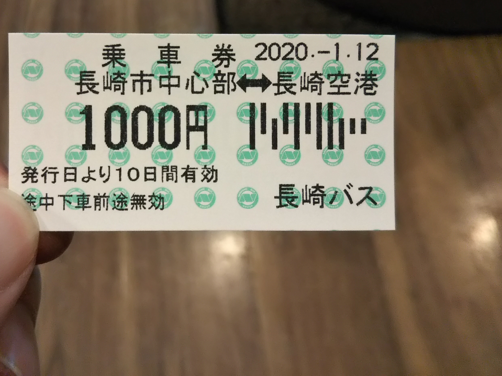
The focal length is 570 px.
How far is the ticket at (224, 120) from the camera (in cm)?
8.5
